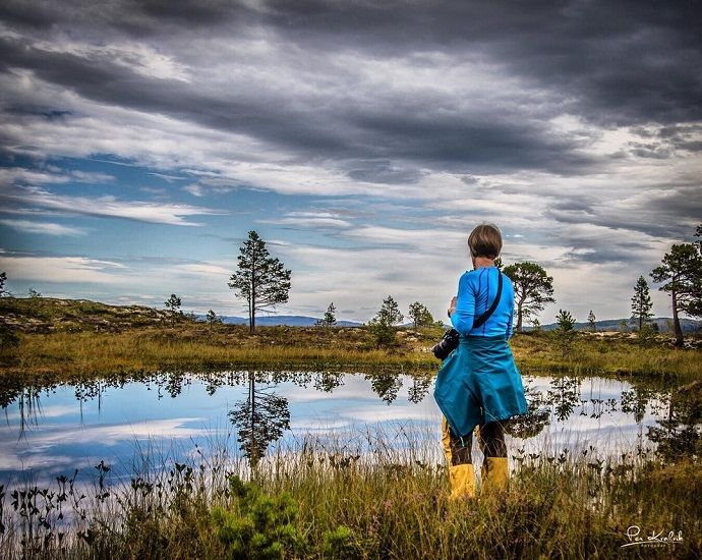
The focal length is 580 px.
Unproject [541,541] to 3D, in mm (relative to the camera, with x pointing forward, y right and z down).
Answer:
(4590, 1521, 2081)

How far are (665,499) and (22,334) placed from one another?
45249 mm

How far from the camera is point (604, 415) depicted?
1421cm

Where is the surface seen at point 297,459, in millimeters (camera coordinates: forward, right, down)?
(8164, -758, 2547)

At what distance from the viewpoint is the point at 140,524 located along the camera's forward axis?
5.43 m

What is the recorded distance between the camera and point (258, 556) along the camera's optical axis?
383 centimetres

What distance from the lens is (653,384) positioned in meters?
22.4

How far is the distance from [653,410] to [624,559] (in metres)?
12.1

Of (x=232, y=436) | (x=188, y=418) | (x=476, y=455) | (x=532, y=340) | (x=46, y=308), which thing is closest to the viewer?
(x=476, y=455)

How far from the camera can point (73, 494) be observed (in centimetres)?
703

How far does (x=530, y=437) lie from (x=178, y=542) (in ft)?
25.5

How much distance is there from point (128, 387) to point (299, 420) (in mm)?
9337

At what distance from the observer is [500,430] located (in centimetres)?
562

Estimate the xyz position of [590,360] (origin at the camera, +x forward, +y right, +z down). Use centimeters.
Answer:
(3384, 1409, 476)

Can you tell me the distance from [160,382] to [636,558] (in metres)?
19.7

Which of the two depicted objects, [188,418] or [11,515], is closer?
[11,515]

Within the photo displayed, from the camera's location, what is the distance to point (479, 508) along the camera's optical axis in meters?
4.93

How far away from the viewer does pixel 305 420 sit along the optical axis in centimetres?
1372

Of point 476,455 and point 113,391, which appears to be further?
point 113,391

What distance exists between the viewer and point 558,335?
1449 inches

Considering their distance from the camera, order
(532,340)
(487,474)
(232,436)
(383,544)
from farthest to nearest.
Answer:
(532,340), (232,436), (487,474), (383,544)

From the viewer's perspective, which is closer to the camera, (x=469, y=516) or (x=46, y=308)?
(x=469, y=516)

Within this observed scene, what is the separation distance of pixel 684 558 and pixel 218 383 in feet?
62.8
